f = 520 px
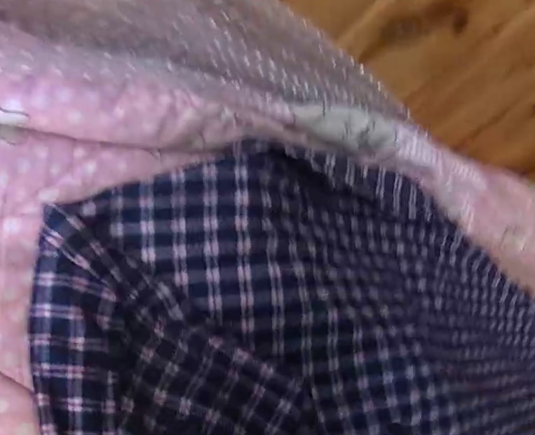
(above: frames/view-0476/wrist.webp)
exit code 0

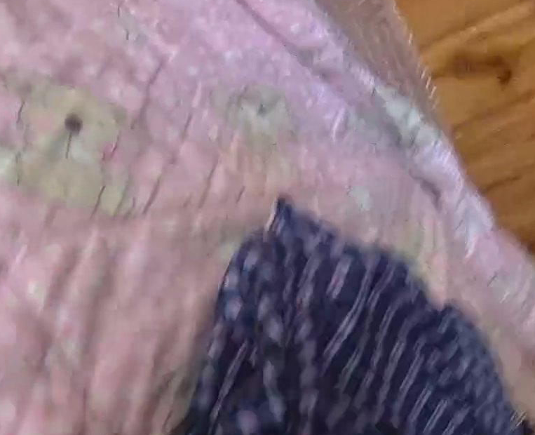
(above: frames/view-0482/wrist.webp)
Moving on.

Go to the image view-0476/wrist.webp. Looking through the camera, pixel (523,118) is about 39.0 cm away.
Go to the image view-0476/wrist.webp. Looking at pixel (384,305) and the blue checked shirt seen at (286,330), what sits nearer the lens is the blue checked shirt seen at (286,330).
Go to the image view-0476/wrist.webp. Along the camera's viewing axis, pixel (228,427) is 16.2 cm out.
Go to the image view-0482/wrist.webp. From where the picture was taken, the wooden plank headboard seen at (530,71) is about 38.2 cm away.
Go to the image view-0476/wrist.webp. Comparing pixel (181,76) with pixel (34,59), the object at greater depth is pixel (181,76).
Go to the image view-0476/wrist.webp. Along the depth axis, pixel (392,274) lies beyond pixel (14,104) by 9.1 cm.
